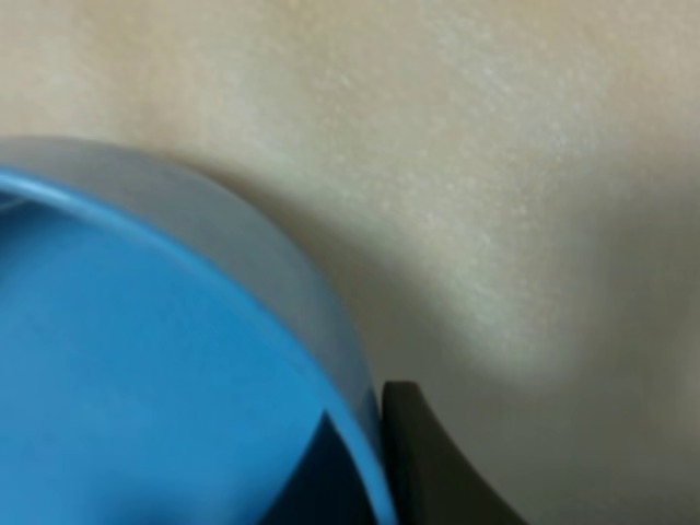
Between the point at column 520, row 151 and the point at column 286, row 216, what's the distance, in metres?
It's about 0.048 m.

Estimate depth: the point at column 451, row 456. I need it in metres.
The point at column 451, row 456 sits about 0.092 m away.

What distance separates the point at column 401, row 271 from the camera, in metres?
About 0.136 m.

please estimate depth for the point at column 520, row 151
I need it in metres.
Maybe 0.131 m.

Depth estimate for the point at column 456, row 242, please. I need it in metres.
It's 0.135 m away.

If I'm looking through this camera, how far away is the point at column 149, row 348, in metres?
The camera is 0.133 m from the point at column 149, row 348.

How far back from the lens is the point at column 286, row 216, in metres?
It's roughly 0.132 m from the lens.

